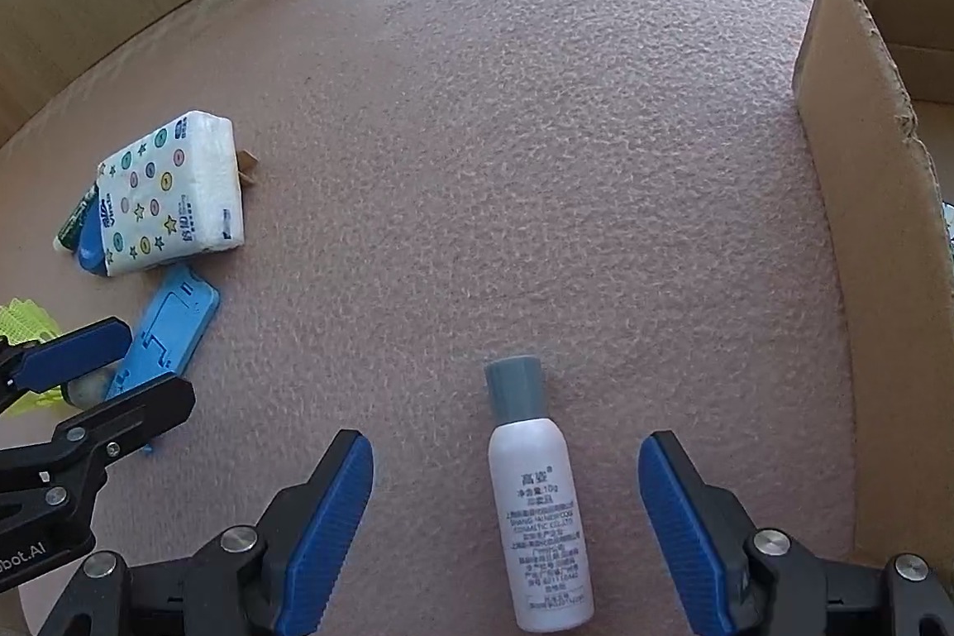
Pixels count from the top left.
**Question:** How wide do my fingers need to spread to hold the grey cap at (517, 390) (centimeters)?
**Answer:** Approximately 1.4 cm.

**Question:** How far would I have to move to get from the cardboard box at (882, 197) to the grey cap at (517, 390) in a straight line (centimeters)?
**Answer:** Around 10.1 cm, point to point.

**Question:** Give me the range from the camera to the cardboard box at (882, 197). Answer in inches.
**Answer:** 3.6 in from the camera.

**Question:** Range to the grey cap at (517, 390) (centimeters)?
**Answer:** 12.8 cm from the camera.

